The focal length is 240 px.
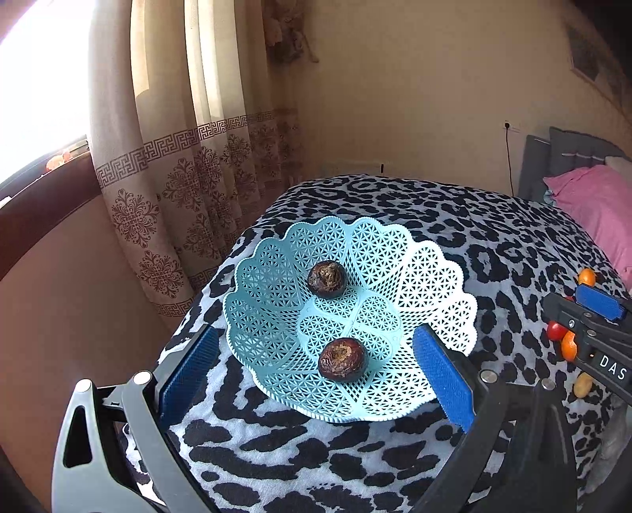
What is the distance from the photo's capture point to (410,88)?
1.178 meters

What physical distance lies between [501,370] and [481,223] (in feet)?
0.935

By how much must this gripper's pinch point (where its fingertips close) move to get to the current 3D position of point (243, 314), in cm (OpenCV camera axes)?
(-6.0, 1.3, 7.0)

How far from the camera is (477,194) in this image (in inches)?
17.31

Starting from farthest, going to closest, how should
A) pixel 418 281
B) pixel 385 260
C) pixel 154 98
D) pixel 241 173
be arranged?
pixel 241 173
pixel 154 98
pixel 385 260
pixel 418 281

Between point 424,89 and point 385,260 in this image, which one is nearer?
point 385,260

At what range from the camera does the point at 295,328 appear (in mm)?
230

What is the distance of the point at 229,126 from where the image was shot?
0.813 m

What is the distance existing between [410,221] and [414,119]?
1345 mm

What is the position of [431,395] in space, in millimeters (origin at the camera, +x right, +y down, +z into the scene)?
(76, 89, 127)

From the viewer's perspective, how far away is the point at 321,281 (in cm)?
24.3

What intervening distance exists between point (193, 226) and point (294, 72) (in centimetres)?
132.7

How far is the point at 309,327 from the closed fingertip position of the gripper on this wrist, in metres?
0.104

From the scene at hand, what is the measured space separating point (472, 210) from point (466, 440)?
0.467 m

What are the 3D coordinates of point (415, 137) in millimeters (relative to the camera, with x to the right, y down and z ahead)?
(667, -799, 1358)

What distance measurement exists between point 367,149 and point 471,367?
1.645 m

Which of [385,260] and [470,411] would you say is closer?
[470,411]

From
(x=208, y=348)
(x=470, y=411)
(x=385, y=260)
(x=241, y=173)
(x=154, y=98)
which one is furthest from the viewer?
(x=241, y=173)

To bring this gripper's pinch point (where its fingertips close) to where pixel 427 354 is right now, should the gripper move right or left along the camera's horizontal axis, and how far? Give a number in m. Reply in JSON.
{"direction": "right", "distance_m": 0.051}

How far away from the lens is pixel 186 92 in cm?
46.7

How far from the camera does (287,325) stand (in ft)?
0.755

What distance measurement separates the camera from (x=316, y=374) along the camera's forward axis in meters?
0.189

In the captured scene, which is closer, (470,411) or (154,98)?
(470,411)

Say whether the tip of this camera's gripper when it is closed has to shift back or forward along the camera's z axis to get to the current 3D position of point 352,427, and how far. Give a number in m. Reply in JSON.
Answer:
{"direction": "forward", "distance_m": 0.020}

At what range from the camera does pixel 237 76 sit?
0.743 m

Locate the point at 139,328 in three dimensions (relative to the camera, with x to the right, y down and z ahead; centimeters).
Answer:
(-48.2, 19.3, 52.6)

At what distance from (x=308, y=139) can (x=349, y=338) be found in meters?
1.604
